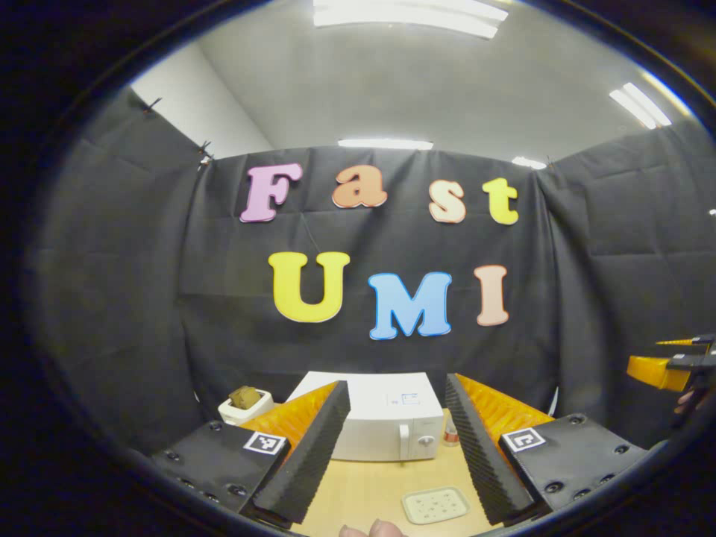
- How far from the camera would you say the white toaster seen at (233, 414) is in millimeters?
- About 546 millimetres
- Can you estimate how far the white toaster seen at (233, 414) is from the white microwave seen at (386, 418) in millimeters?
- About 500 millimetres
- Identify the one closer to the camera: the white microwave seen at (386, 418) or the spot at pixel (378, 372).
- The white microwave seen at (386, 418)
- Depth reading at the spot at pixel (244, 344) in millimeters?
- About 923 millimetres
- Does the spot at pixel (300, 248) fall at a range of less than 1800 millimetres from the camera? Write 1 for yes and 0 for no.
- 1
